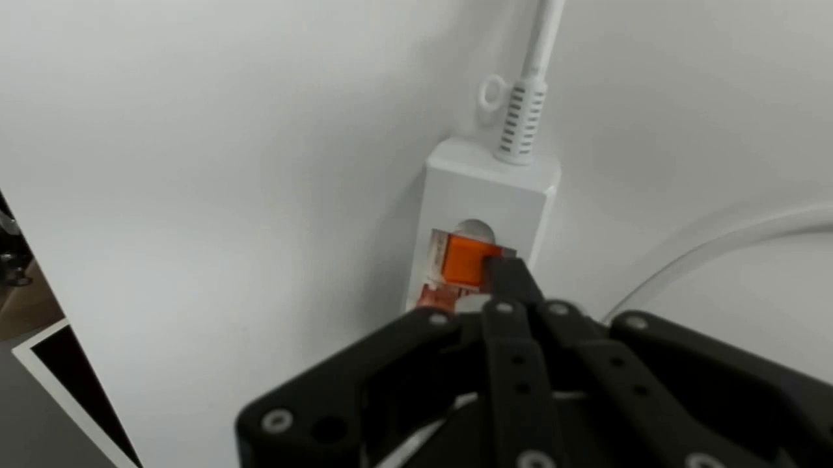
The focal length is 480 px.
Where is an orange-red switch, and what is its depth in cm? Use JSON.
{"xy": [466, 251], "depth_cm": 18.9}
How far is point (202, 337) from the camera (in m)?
0.311
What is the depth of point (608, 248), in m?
0.208
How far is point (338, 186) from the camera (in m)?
0.237
